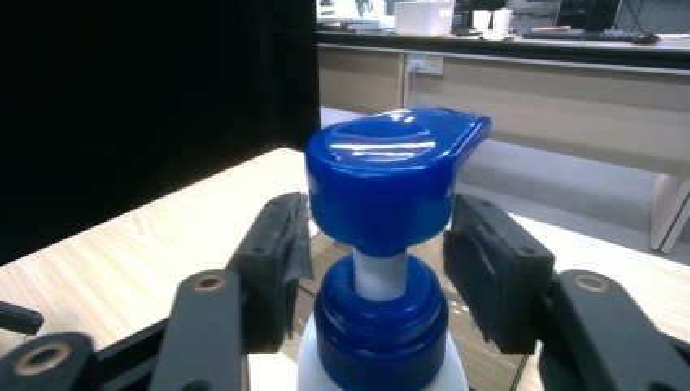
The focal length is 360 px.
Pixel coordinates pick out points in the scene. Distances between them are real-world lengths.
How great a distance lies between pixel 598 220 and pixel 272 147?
1535mm

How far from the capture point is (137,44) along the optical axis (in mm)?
1187

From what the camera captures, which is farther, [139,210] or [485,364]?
[139,210]

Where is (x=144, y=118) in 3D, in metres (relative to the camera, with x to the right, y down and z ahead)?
(-0.726, -0.279, 1.274)

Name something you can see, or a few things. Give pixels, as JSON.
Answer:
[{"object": "blue collar", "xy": [383, 315]}]

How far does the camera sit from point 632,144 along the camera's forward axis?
4.244 ft

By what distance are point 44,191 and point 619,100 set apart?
196.2 cm

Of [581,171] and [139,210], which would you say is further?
[581,171]

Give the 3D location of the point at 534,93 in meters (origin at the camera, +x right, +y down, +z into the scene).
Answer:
(0.764, -0.408, 1.415)

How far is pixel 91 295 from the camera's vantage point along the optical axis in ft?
1.350

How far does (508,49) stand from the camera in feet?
3.312

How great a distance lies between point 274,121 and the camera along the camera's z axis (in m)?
1.627

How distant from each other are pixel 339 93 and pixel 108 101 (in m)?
1.179

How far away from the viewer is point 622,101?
1.255m

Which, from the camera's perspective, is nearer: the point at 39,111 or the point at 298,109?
the point at 39,111

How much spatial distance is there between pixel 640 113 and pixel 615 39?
34.5 centimetres

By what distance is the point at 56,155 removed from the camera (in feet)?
3.610

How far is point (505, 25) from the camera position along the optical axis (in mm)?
1689
